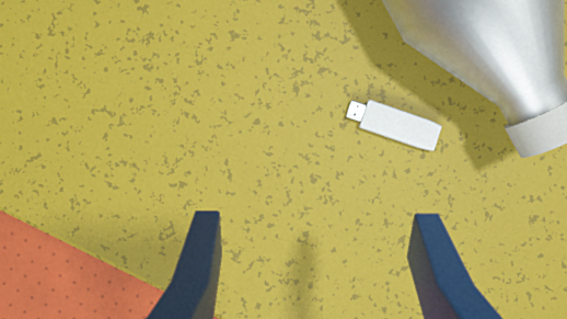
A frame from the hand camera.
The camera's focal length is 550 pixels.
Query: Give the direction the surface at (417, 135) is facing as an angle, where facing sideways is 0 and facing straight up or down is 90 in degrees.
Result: About 90°.
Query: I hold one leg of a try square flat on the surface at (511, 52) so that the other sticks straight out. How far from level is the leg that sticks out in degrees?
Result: About 56°.
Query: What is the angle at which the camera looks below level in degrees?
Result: About 89°.
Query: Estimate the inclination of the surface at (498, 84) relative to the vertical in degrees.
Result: About 30°.
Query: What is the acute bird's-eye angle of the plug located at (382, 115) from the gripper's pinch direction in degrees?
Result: About 18°.
